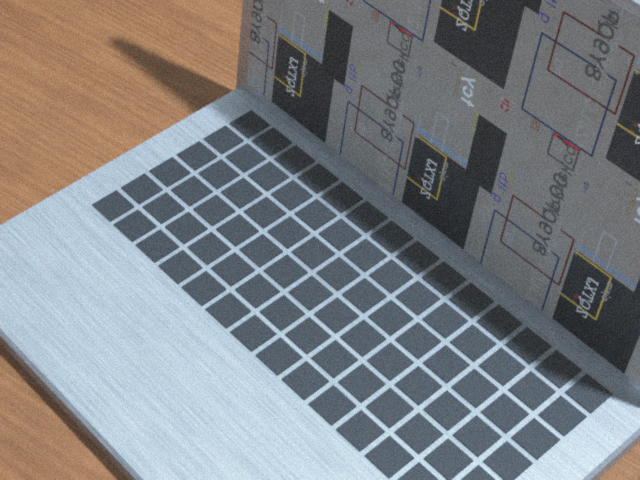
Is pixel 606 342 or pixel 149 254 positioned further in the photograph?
pixel 149 254

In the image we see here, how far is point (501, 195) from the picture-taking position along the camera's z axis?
0.635 m

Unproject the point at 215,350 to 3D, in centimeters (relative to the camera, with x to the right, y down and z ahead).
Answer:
(-5.1, 5.3, 63.9)

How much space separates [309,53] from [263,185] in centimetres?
7.5

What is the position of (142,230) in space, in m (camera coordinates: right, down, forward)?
(-0.093, -0.005, 0.689)

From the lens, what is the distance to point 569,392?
62.5cm

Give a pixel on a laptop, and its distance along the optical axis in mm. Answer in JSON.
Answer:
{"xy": [359, 255], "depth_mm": 680}

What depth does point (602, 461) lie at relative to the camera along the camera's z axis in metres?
0.601

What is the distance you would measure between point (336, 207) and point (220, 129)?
8.7 centimetres

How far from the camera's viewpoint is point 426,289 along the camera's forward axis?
66.5 centimetres

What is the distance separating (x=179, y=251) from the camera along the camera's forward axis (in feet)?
2.234

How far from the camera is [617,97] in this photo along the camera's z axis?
555 mm

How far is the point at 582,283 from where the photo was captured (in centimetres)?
61.9

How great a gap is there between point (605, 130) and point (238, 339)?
203mm

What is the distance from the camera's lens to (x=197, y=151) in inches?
28.68

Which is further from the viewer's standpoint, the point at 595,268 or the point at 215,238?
the point at 215,238

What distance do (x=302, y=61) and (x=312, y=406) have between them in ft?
0.643

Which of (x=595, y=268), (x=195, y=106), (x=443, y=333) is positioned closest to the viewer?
(x=595, y=268)
